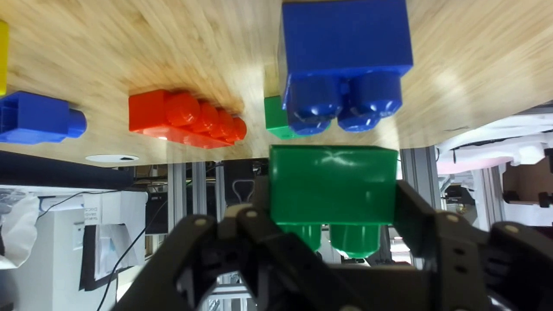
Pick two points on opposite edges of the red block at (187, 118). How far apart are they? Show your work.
Actual size ≈ 12.8 cm
Edge pixels: (128, 105), (246, 131)
Apparent size = √((246 − 128)² + (131 − 105)²) = 121 px
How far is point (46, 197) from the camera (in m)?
1.30
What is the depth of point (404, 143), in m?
0.64
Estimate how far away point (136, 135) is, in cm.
43.7
